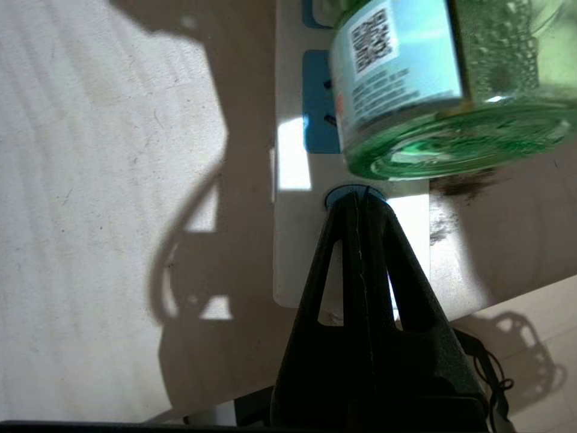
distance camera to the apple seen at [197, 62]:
no apple in this image
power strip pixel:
[294, 240]
